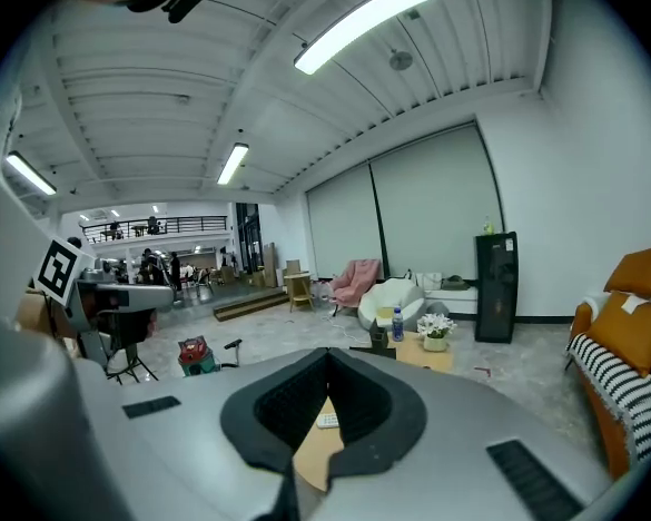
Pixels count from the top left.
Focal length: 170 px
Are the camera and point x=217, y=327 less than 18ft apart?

yes

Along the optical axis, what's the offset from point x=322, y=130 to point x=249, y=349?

-1.1ft

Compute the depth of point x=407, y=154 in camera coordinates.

7.1ft

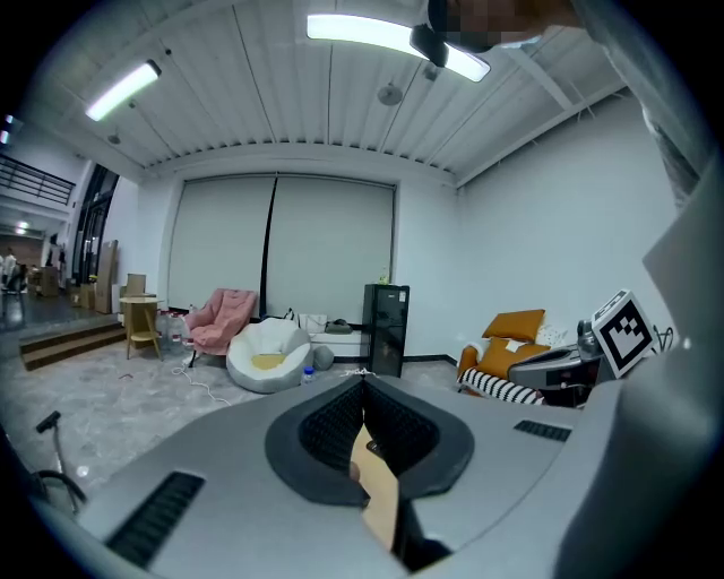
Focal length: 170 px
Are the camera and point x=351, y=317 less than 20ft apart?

yes

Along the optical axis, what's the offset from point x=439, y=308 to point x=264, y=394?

-3.3ft

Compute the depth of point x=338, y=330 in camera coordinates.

7.0ft

